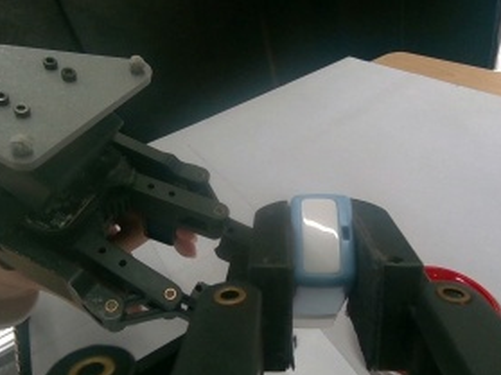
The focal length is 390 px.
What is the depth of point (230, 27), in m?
1.19
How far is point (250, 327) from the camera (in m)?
0.06
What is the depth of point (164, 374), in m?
0.07
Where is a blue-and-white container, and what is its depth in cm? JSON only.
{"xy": [320, 241], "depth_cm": 8.8}
